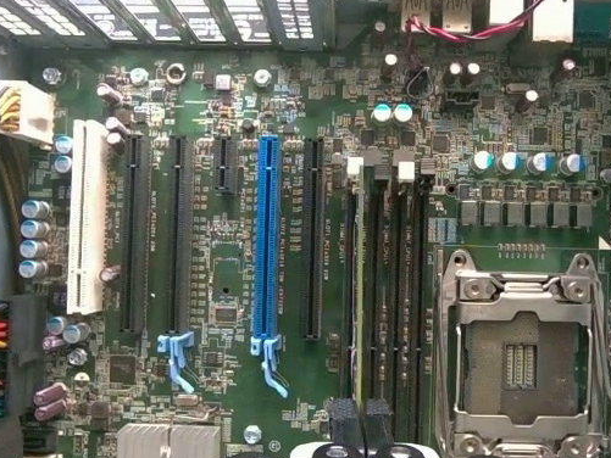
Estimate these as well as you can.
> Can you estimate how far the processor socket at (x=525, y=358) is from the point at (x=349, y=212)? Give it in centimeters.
10.4 centimeters
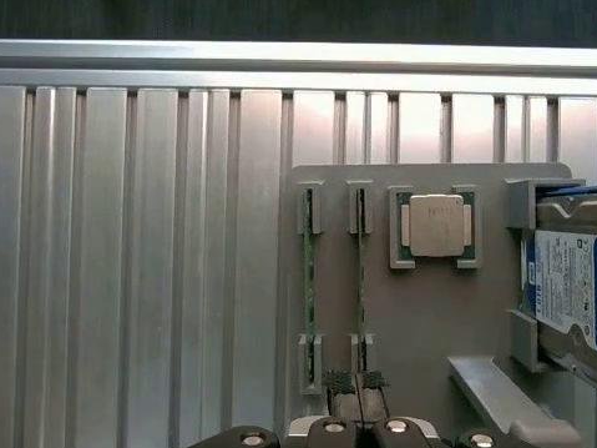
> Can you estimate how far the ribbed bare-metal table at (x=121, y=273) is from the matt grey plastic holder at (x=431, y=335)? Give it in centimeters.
23.6 centimeters
